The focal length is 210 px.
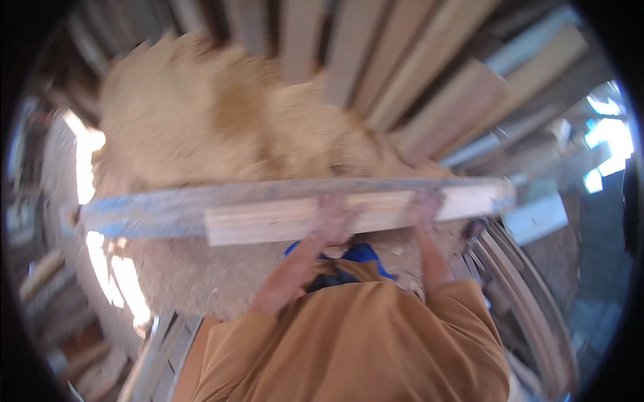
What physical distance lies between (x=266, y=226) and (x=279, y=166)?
0.351 meters

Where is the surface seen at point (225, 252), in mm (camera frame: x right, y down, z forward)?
(-665, 328, 1278)

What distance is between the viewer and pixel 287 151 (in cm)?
83.1

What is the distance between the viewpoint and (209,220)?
553 millimetres

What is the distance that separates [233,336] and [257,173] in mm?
647

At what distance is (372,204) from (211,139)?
0.628 metres

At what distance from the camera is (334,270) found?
20.66 inches

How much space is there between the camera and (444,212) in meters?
0.605

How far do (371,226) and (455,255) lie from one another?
1336 millimetres

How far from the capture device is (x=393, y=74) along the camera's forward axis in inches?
25.27

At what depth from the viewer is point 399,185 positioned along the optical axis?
0.680 metres

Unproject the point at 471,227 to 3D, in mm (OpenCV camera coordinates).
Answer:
(1182, 183, 1316)

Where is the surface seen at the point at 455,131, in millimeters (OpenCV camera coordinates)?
(663, -364, 825)

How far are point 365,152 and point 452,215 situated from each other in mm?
572

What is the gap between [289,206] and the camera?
0.596 m

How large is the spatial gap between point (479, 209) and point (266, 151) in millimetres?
889

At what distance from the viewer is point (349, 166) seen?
1.016 metres

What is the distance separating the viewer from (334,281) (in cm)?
45.7
